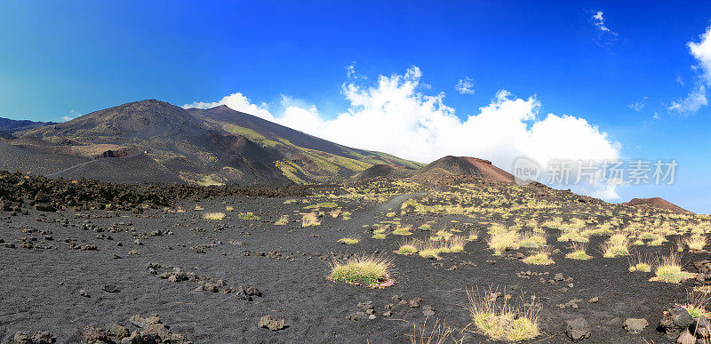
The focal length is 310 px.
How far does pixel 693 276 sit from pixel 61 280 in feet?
43.7

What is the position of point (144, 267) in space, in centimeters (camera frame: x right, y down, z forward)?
(-548, 247, 800)

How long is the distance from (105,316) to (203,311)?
137 cm

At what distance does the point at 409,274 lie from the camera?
873 centimetres

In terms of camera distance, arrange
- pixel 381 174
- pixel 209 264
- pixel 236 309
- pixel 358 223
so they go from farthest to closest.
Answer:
1. pixel 381 174
2. pixel 358 223
3. pixel 209 264
4. pixel 236 309

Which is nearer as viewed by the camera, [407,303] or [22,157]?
[407,303]

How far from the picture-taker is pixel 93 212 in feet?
56.5

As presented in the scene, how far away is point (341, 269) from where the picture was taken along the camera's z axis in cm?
807

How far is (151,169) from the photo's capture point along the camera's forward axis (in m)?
44.3

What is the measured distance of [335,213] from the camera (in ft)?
80.5

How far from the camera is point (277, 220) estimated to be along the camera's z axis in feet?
72.3

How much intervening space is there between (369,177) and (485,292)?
5871 cm

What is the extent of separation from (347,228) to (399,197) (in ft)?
61.6

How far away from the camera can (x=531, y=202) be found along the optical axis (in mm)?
32688

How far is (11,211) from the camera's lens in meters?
13.8

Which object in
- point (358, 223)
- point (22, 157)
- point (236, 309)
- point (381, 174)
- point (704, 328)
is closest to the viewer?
point (704, 328)

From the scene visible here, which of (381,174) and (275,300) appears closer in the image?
(275,300)

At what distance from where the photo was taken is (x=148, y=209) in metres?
21.4

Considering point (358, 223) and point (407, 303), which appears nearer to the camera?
point (407, 303)

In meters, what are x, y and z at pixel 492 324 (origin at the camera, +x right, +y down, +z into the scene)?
(2.19, 2.43, 4.92)

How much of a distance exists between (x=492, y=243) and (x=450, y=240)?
194 centimetres

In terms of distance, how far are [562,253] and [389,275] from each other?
257 inches

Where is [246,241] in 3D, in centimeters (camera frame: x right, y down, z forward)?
(-502, 320, 1421)
